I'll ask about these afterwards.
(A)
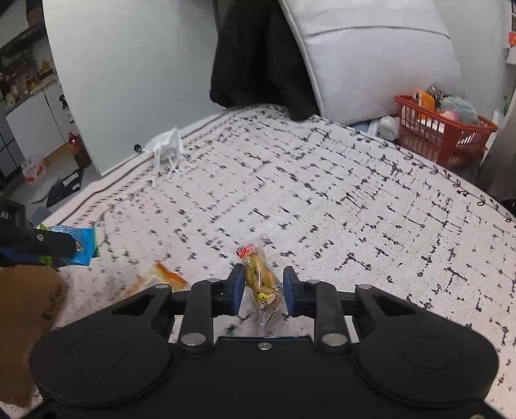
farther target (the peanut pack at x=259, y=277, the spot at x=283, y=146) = spot at x=283, y=146
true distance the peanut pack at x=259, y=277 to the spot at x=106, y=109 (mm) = 1337
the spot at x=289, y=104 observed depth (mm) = 372
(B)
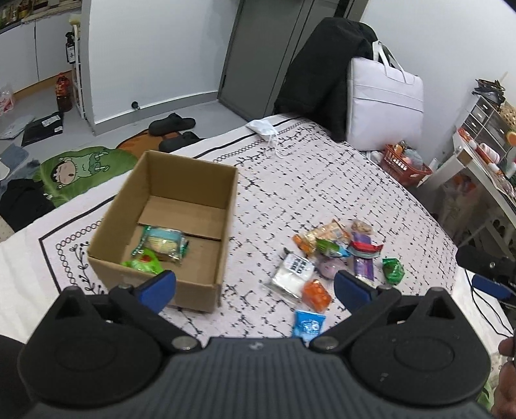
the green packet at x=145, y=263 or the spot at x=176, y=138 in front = green packet at x=145, y=263
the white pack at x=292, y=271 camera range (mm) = 359
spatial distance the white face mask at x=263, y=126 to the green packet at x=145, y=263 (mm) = 440
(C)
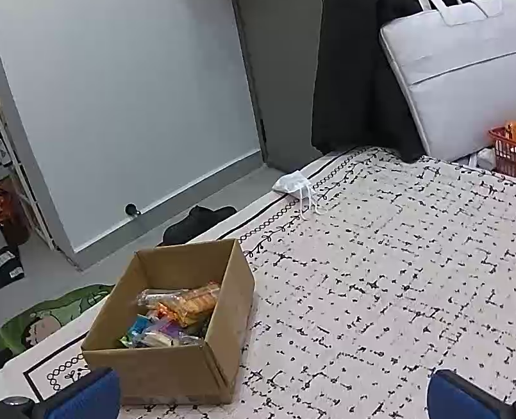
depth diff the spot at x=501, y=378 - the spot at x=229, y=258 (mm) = -145
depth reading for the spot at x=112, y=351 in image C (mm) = 488
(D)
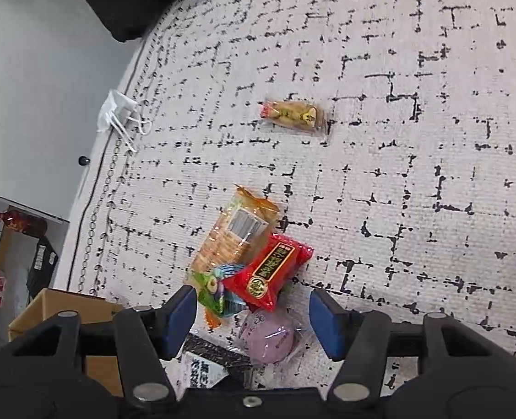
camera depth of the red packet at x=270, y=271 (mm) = 211
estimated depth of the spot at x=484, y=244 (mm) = 161
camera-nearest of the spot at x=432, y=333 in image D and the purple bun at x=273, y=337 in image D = spot at x=432, y=333 in image D
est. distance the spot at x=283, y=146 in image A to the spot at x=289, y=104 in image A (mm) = 97
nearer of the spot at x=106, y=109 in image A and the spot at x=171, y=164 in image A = spot at x=171, y=164 in image A
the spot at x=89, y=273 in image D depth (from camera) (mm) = 411
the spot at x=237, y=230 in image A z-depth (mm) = 244
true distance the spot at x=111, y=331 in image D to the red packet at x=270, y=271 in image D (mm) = 137
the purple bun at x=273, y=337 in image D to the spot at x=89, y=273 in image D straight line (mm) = 313
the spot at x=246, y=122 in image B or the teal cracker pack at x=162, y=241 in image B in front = teal cracker pack at x=162, y=241 in image B
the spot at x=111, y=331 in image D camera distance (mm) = 83
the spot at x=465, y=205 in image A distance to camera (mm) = 213
